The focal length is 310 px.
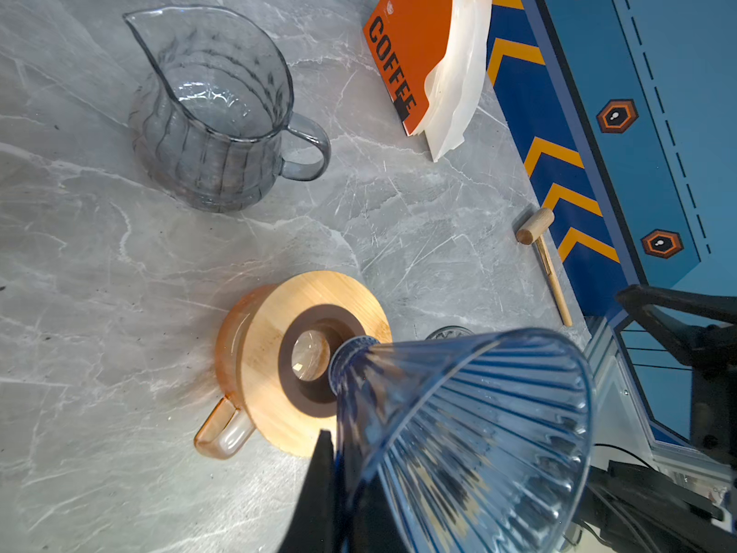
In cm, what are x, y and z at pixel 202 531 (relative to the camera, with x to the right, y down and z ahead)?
(-12.2, 17.5, 22.0)

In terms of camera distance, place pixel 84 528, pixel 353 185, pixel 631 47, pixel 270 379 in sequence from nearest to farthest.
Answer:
pixel 270 379 → pixel 84 528 → pixel 353 185 → pixel 631 47

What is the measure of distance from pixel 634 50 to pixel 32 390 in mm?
710

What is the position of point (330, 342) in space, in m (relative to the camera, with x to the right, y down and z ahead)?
(-0.025, 0.039, 0.197)

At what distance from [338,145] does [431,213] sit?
14.0 cm

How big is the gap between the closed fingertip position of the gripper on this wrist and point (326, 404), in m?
0.087

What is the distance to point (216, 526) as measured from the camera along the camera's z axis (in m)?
0.225

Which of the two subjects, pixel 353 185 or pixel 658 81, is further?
pixel 658 81

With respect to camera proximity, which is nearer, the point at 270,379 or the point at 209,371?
the point at 270,379

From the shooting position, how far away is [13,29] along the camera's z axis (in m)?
0.183

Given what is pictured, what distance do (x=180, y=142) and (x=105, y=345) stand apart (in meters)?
0.138

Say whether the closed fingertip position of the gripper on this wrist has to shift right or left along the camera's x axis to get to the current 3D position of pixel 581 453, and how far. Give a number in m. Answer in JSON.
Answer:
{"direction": "right", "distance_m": 0.080}

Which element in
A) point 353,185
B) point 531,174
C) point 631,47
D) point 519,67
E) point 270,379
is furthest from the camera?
point 531,174

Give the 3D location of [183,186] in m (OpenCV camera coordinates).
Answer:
(-0.131, -0.059, 0.206)

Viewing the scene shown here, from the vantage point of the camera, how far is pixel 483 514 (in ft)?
0.394

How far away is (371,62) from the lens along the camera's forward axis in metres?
0.363

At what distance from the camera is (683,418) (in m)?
0.633

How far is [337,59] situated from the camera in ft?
1.098

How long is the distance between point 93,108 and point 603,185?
66.3 centimetres

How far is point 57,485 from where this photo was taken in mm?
177

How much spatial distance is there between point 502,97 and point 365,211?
1.324 ft

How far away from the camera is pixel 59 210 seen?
7.44 inches

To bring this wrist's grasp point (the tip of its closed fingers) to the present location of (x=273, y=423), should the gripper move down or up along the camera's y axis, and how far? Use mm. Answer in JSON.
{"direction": "down", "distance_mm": 23}

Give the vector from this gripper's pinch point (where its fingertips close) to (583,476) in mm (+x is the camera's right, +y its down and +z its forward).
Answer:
(80, 13, 17)

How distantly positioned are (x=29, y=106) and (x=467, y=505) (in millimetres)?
328

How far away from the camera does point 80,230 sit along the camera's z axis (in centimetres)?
19.4

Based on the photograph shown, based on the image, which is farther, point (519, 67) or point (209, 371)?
point (519, 67)
